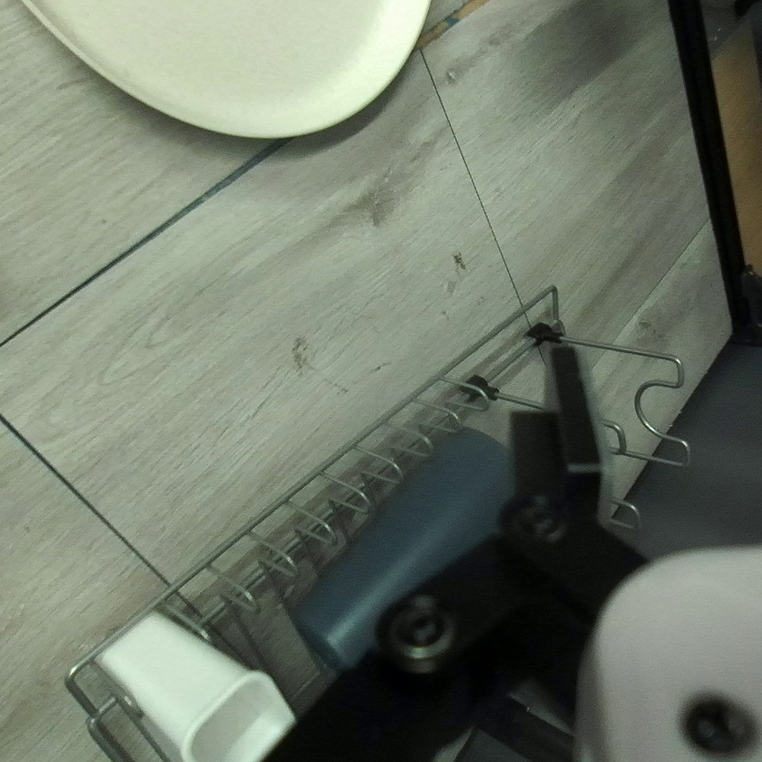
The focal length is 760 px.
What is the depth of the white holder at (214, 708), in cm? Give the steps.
Actual size: about 4.6 cm
Edge pixels: (146, 728), (238, 663)
Size in the image = sqrt((238 - 146)^2 + (728 - 663)^2) = 113 px
Distance from the camera = focal length * actual size / size in the image = 760 * 4.6 / 113 = 30.9 cm
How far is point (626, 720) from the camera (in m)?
0.069
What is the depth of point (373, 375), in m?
0.478
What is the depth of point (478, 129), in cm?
51.0
